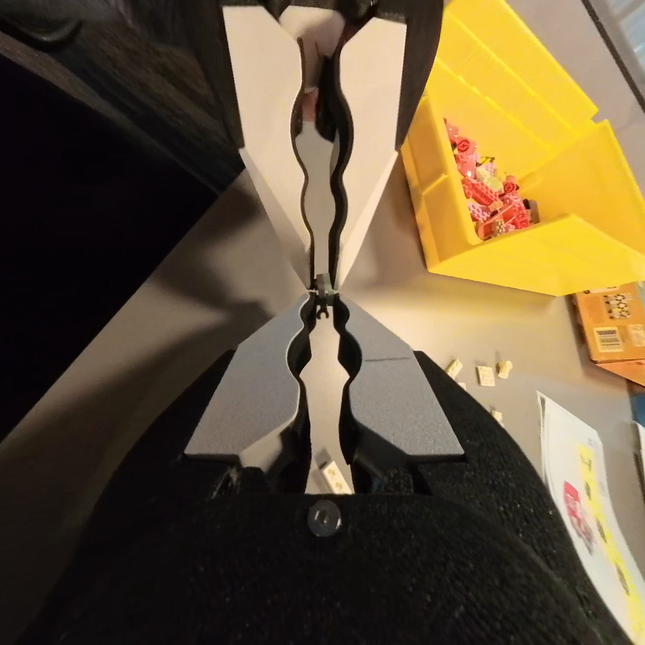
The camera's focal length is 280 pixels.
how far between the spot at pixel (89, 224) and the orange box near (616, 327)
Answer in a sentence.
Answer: The 3D distance between the spot at pixel (89, 224) and the orange box near (616, 327) comes to 21.1 inches.
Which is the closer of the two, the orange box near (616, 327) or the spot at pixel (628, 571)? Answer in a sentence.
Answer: Of the orange box near (616, 327) and the spot at pixel (628, 571), the shallower in depth is the spot at pixel (628, 571).
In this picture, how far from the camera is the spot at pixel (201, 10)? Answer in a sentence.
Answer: The camera is separated from the spot at pixel (201, 10) by 3.6 inches.
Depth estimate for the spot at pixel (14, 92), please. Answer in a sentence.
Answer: The spot at pixel (14, 92) appears at a camera distance of 6.6 inches.
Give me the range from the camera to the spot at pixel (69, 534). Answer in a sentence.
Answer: Seen from the camera, the spot at pixel (69, 534) lies at a depth of 3.9 inches.
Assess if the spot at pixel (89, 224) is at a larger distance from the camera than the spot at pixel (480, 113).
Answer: no
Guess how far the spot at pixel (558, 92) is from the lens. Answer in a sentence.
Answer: The camera sees the spot at pixel (558, 92) at a depth of 11.7 inches.
